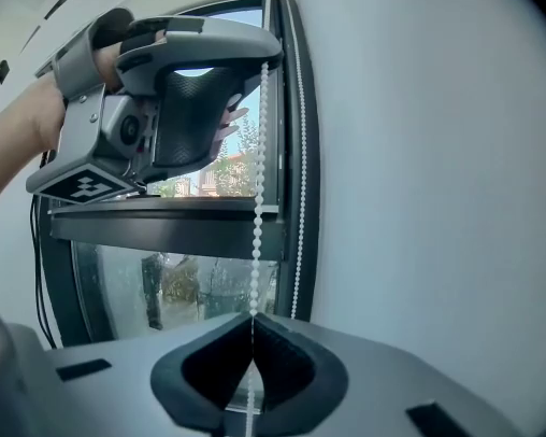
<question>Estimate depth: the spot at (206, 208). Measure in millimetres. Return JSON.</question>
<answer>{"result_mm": 230}</answer>
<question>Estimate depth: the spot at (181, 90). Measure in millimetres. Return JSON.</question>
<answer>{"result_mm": 86}</answer>
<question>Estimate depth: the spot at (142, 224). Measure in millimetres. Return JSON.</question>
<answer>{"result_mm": 243}</answer>
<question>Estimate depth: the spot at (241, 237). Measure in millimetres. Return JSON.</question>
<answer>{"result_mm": 243}</answer>
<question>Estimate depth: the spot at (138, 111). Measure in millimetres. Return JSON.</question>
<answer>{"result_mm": 74}</answer>
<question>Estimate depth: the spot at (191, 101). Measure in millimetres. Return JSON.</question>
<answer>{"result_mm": 91}</answer>
